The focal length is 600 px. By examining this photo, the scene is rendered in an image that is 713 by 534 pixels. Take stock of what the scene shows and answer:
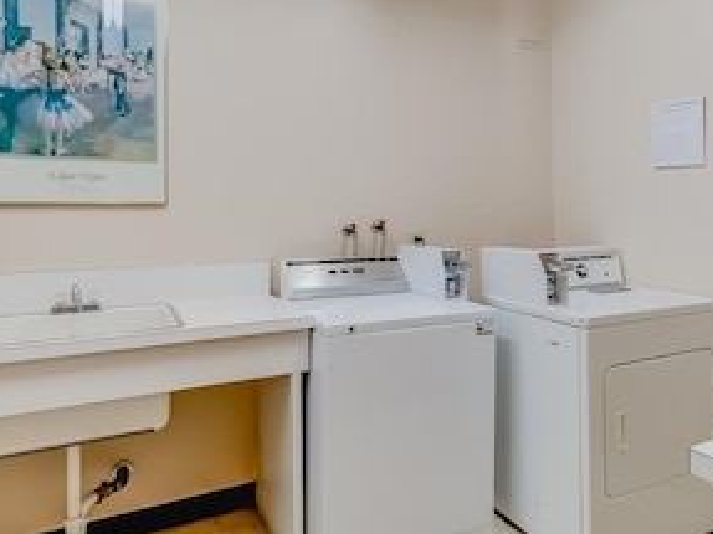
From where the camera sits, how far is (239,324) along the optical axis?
2090mm

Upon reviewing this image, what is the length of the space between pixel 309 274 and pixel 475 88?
1361 millimetres

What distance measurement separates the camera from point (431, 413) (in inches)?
87.3

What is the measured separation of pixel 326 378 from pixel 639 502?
48.7 inches

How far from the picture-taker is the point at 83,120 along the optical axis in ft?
8.02

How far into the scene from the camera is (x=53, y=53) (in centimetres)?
240

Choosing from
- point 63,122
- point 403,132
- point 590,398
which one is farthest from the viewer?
point 403,132

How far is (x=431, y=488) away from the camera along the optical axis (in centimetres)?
225

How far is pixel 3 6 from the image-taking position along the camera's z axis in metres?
2.33

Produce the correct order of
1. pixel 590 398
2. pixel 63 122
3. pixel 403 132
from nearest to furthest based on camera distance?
pixel 590 398
pixel 63 122
pixel 403 132

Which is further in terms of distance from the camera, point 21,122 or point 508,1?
point 508,1

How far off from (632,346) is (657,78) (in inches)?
49.4

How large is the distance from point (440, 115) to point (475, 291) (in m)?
0.93

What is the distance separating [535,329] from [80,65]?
2.02 metres

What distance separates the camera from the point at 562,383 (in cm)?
216

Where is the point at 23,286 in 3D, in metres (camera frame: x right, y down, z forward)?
(-1.18, 0.06, 2.39)

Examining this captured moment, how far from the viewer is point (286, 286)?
265 cm

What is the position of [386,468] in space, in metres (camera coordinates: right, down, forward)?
(0.13, 0.70, 2.17)

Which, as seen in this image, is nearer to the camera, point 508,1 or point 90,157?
point 90,157

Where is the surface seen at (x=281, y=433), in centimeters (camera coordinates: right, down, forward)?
(-25, 61, 236)

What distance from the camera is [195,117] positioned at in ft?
8.55

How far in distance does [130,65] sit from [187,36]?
0.27 meters
